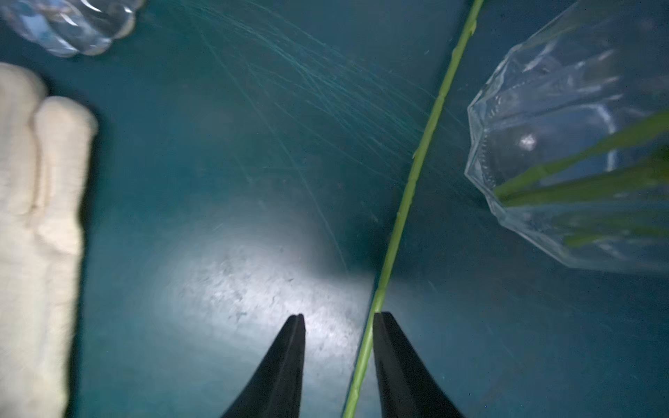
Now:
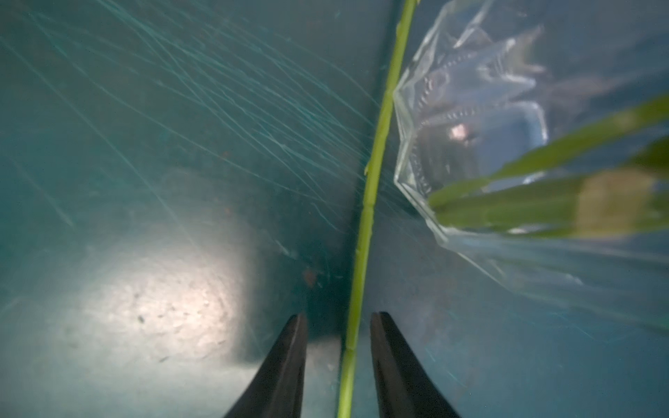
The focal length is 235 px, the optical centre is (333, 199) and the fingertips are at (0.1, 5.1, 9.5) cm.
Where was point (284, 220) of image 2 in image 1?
[376, 196]
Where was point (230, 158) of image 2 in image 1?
[344, 150]
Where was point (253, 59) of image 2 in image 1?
[366, 85]
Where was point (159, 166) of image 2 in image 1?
[302, 153]
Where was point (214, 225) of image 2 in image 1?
[330, 195]
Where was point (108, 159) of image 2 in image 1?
[275, 146]
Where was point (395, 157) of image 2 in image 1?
[466, 157]
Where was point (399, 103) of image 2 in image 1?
[472, 115]
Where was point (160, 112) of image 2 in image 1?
[306, 119]
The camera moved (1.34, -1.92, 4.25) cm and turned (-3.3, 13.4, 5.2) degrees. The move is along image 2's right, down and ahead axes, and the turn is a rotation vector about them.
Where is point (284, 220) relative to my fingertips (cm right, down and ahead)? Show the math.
Same point in image 1: (376, 196)
Lens distortion: small
Without the rotation = (376, 196) rotated by (3.3, -13.4, -5.2) degrees = (320, 181)
Shift in y = 181 - 220 = -39 px
Pixels from centre = 181 - 199 = -18 px
Depth = (focal length × move down - pixels from centre × move ahead) / shift = (235 × (-1.92) - (-18) × 4.25) / (-39) = (-451.2 - (-76.5)) / (-39) = -374.7 / (-39) = 9.6 cm
Right of the camera = (x - centre x) × depth / focal length = (284 - 333) × 9.6 / 235 = -2.0 cm
Down from the camera = (y - centre y) × depth / focal length = (220 - 199) × 9.6 / 235 = 0.9 cm
From the fingertips = (right, down, depth) - fingertips = (-2.0, 0.9, 9.6) - (0.1, 5.1, 9.5) = (-2.1, -4.2, 0.1) cm
Would closing now pinch that exact spot? no
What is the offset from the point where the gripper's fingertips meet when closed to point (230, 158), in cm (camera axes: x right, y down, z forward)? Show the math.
Same point in image 1: (344, 150)
Lens distortion: small
Without the rotation = (344, 150) rotated by (3.3, -13.4, -5.2) degrees = (283, 136)
Shift in x = 283 - 230 = 53 px
Pixels from centre = 283 - 333 = -50 px
Depth = (focal length × move right - pixels from centre × move ahead) / shift = (235 × 1.34 - (-50) × 4.25) / 53 = (314.9 - (-212.5)) / 53 = 527.4 / 53 = 10.0 cm
Right of the camera = (x - centre x) × depth / focal length = (230 - 333) × 10.0 / 235 = -4.4 cm
Down from the camera = (y - centre y) × depth / focal length = (158 - 199) × 10.0 / 235 = -1.7 cm
From the fingertips = (right, down, depth) - fingertips = (-4.4, -1.7, 10.0) - (0.1, 5.1, 9.5) = (-4.5, -6.8, 0.5) cm
Would closing now pinch that exact spot? no
